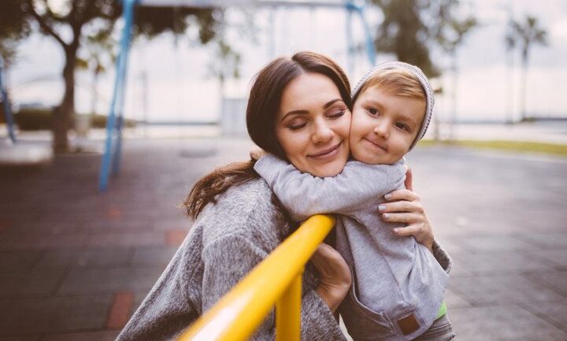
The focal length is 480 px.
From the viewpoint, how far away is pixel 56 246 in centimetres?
415

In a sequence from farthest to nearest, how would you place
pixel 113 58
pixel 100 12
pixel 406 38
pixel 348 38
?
pixel 113 58 → pixel 406 38 → pixel 100 12 → pixel 348 38

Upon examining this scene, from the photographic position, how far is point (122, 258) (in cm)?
383

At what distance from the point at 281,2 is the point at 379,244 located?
264 inches

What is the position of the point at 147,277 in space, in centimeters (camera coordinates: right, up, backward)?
(-97, -77, -341)

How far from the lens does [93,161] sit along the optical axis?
10.6 metres

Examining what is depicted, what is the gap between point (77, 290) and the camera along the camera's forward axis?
315 centimetres

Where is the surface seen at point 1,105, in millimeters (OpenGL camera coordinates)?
(-6901, 1583, -11664)

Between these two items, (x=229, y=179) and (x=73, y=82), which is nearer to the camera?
(x=229, y=179)

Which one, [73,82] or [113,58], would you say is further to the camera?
[113,58]

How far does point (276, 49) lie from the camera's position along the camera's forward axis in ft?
28.6

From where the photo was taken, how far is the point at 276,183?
1.35m

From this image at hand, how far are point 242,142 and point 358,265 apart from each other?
49.7 feet

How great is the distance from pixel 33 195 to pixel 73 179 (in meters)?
1.53

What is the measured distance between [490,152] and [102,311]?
41.7 feet

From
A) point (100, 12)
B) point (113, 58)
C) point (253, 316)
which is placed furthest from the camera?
point (113, 58)

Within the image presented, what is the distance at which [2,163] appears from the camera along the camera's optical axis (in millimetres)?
8609

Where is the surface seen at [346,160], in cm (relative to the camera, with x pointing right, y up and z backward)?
(19, 3, -148)

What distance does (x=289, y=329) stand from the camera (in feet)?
3.43

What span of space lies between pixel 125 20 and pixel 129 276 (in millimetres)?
4443

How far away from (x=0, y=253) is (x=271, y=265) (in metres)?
3.93

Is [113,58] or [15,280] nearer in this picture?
[15,280]

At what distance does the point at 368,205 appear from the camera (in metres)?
1.40
